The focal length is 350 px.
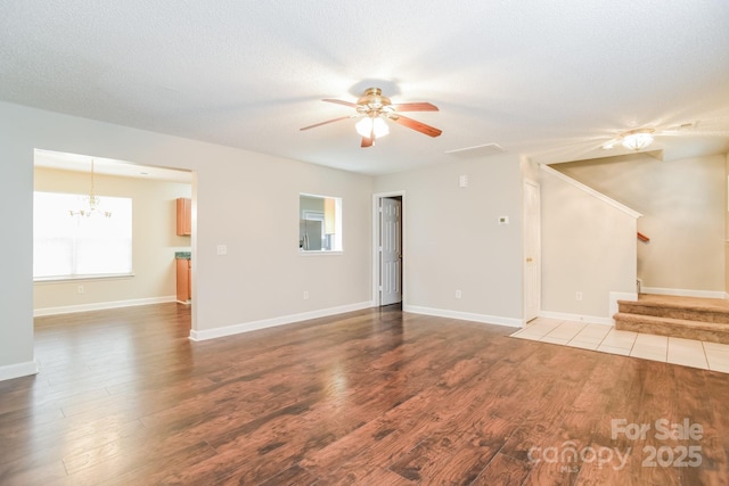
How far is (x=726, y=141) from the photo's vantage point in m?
4.50

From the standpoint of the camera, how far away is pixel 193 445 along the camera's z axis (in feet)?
6.82

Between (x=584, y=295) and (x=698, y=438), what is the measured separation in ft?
11.2

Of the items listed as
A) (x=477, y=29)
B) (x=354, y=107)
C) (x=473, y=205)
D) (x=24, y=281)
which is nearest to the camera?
(x=477, y=29)

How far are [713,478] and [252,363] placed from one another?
3370 mm

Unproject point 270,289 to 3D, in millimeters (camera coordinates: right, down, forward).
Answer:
(-1367, 679, 5133)

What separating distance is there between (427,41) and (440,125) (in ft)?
5.35

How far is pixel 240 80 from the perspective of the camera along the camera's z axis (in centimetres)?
267

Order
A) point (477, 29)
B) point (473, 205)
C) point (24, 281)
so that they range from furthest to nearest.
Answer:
1. point (473, 205)
2. point (24, 281)
3. point (477, 29)

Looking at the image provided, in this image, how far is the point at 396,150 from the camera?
481 centimetres

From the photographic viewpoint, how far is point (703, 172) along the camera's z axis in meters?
5.41

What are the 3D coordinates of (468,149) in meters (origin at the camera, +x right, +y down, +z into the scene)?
(1.40, -1.25, 4.74)

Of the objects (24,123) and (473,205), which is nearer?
(24,123)

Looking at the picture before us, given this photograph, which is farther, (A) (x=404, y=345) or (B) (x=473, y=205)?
(B) (x=473, y=205)

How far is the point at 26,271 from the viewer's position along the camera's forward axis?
3305 millimetres

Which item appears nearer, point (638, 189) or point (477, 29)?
point (477, 29)

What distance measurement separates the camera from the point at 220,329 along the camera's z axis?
14.9 feet

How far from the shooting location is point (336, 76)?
2.61 metres

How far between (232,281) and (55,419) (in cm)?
243

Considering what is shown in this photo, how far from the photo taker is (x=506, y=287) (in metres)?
5.12

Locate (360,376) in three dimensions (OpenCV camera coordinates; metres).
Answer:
(-0.04, 1.20, 3.18)

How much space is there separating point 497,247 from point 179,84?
4396mm

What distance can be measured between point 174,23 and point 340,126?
196 cm
